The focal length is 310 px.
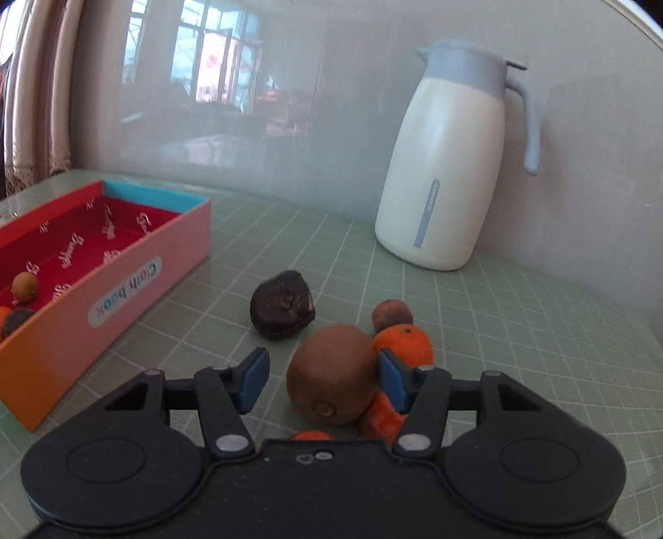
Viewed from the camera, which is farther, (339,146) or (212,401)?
(339,146)

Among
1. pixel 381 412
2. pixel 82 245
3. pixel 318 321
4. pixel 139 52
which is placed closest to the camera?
pixel 381 412

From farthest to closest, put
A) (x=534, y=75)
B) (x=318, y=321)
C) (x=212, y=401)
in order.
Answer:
(x=534, y=75)
(x=318, y=321)
(x=212, y=401)

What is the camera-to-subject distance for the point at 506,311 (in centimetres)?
28.6

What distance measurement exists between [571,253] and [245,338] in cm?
50.4

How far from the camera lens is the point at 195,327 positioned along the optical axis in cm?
20.4

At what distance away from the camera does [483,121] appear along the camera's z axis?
254 millimetres

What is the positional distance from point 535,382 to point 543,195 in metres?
0.31

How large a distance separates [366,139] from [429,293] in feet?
0.81

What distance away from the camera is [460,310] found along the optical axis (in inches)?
10.91

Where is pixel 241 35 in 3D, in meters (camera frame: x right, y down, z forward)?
(-0.132, -0.391, 0.359)

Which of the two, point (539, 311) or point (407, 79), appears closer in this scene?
point (539, 311)

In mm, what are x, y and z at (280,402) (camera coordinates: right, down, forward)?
(-25, 69, 167)

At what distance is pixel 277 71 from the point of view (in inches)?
15.04

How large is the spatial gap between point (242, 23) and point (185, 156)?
0.840 ft

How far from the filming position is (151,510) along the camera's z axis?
34 millimetres

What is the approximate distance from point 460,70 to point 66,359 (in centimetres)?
40.3

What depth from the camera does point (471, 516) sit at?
1.40 inches

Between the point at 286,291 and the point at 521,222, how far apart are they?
0.39 m

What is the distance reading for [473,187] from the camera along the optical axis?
286 mm

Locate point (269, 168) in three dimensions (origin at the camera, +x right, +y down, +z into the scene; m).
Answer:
(-0.087, -0.181, 0.460)

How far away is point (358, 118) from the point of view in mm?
393

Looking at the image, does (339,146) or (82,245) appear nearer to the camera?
(82,245)
